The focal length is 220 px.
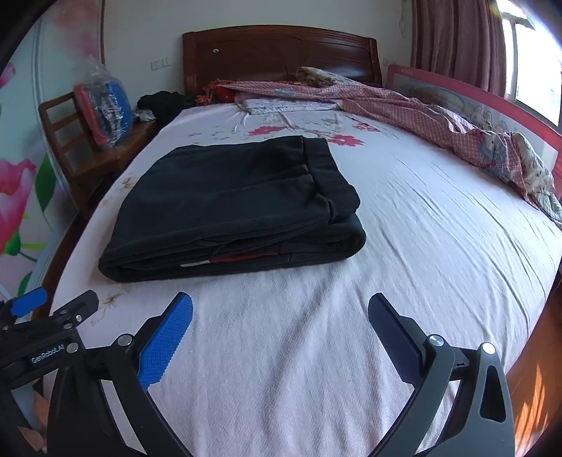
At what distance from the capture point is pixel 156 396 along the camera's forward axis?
123 mm

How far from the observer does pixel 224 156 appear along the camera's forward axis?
310 millimetres

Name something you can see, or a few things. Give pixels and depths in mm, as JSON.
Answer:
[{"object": "rumpled quilt", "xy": [438, 119], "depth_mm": 579}]

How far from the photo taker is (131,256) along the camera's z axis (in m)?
0.181

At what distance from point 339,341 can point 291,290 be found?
69mm

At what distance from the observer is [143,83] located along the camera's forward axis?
3.953 ft

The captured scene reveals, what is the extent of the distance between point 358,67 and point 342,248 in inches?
84.12

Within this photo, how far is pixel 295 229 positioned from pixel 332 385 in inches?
5.71

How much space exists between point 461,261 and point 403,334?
25.5cm

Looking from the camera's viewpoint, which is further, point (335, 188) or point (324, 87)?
point (324, 87)

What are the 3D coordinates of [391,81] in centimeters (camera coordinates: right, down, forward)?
(102.5, -143.2, 144.6)

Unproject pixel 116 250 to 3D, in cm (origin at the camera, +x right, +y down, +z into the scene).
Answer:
(-17.3, 1.6, 18.0)

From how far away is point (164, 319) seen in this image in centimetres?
8.1

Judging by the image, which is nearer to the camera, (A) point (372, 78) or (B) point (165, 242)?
(B) point (165, 242)

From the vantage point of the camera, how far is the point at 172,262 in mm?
202

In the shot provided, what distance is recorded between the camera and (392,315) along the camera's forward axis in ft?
0.269

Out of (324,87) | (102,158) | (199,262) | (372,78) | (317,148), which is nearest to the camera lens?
(199,262)

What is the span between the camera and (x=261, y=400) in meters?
0.132
